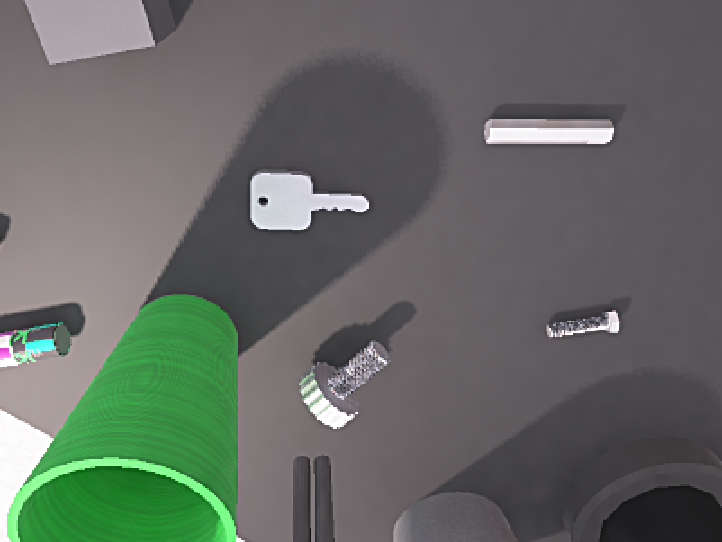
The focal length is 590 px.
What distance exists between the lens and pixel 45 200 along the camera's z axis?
0.745ft

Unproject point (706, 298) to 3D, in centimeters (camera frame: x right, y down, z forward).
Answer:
(15.6, 1.2, 27.5)

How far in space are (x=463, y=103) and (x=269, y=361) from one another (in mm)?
142

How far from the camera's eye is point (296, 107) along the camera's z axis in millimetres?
217

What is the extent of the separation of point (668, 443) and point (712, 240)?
116 millimetres

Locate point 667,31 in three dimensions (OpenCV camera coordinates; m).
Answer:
(0.109, -0.086, 0.214)

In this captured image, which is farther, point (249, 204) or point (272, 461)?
point (272, 461)

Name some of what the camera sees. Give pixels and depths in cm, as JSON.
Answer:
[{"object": "key", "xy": [294, 200], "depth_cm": 23.1}, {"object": "battery", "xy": [6, 350], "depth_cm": 24.4}, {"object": "bolt", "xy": [337, 388], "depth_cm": 26.1}, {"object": "cup", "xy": [153, 427], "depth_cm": 17.6}]

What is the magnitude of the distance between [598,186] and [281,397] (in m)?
0.17

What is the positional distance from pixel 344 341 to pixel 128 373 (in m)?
0.10

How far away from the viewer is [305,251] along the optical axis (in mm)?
247

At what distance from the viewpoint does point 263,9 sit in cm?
20.0

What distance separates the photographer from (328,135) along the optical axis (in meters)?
0.22

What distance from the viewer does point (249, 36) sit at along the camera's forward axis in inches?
8.01

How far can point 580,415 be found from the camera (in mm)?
306

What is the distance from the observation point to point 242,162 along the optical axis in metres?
0.23
